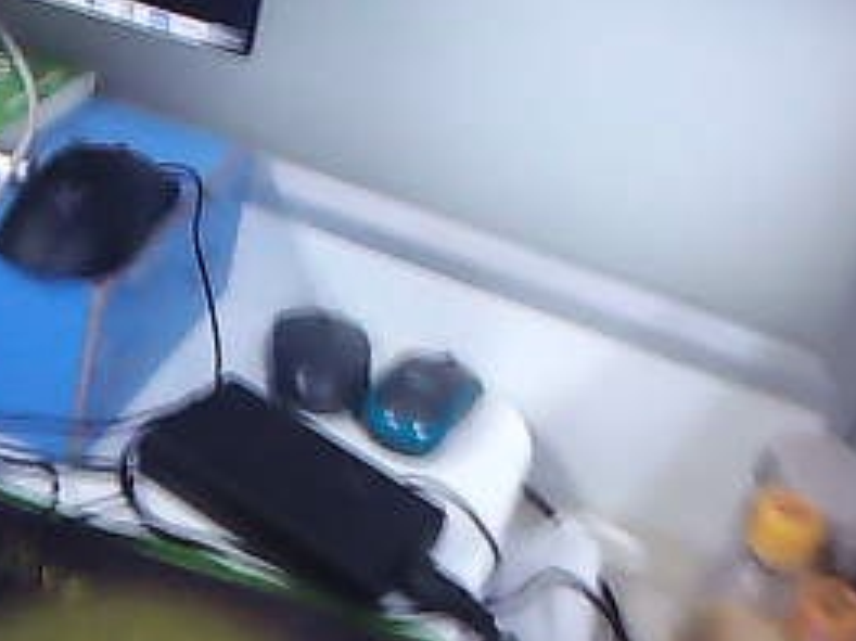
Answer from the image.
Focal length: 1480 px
In this image, the depth of the mouse located at x=82, y=213 is roughly 0.768 m.
The width across the mouse located at x=82, y=213 works out to 0.069 m.
